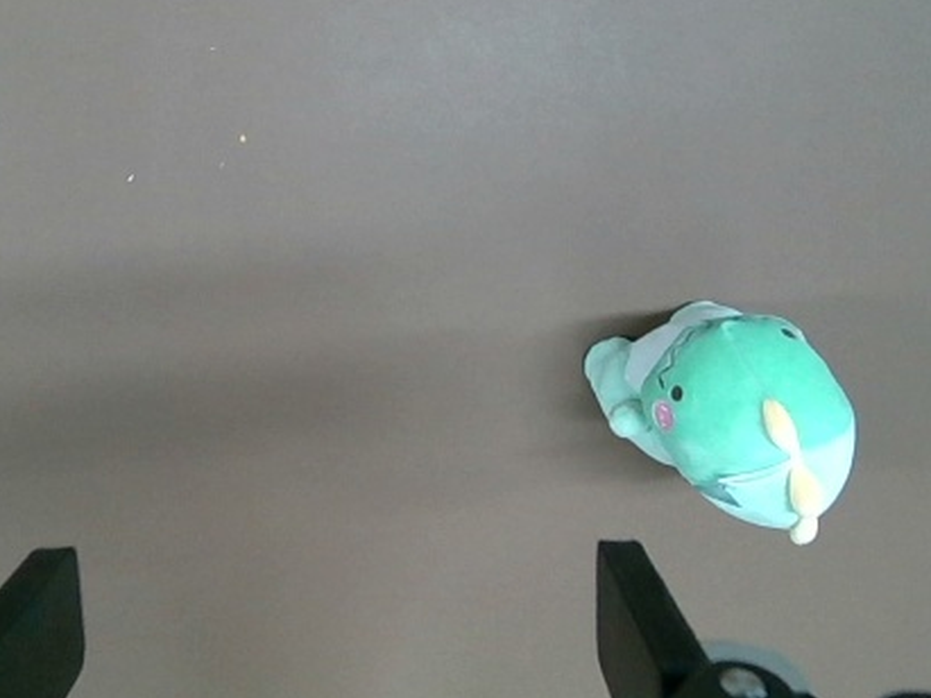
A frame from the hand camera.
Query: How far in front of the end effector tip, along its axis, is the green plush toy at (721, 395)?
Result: Looks like 27.4 centimetres.
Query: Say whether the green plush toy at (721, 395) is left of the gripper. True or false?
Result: false
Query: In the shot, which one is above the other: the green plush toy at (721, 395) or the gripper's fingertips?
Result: In the shot, the green plush toy at (721, 395) is above the gripper's fingertips.
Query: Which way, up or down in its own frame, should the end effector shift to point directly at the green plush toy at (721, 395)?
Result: Go down.
